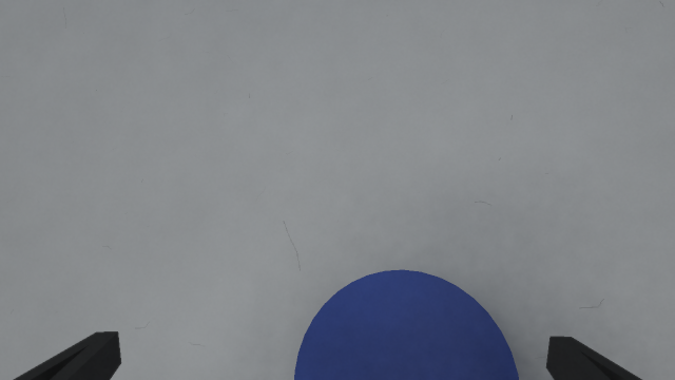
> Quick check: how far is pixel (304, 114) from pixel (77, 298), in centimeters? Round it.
~17 centimeters
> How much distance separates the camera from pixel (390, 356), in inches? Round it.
~8 inches
